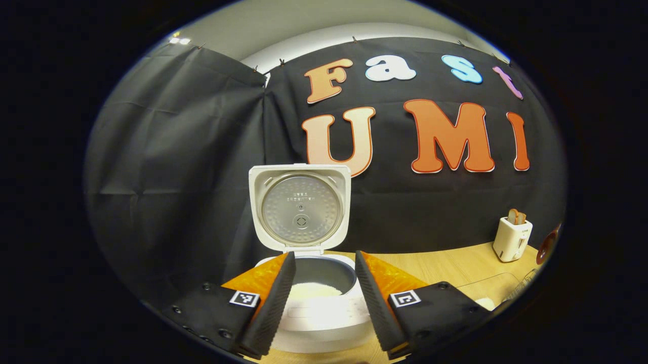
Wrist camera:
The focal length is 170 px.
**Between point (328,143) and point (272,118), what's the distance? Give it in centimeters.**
45.8 cm

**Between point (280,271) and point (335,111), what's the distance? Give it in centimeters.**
70.4 cm

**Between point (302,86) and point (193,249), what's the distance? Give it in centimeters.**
106.7 cm

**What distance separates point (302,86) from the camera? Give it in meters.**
0.749 m

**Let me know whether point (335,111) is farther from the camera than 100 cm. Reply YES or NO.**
NO

